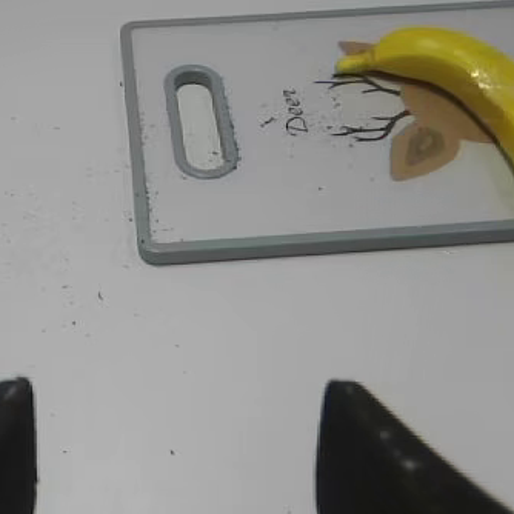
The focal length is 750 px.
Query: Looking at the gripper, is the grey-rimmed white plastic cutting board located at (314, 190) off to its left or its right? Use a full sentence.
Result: The lateral correction needed for the grey-rimmed white plastic cutting board located at (314, 190) is to the right.
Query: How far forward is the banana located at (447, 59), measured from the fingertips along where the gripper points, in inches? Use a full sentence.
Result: The forward distance from the fingertips along the gripper's axis to the banana located at (447, 59) is 15.8 inches.
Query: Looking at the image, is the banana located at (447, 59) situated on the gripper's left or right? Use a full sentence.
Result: To line up with the banana located at (447, 59), the gripper must shift right.
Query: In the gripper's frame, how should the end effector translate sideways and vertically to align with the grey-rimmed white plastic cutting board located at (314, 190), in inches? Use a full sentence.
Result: The alignment correction needed for the grey-rimmed white plastic cutting board located at (314, 190) in the gripper's frame is 3.5 inches to the right and 2.4 inches down.
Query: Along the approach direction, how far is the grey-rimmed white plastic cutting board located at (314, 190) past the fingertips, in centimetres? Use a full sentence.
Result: The grey-rimmed white plastic cutting board located at (314, 190) lies ahead of the gripper tips, along the gripper axis, by 34.0 centimetres.
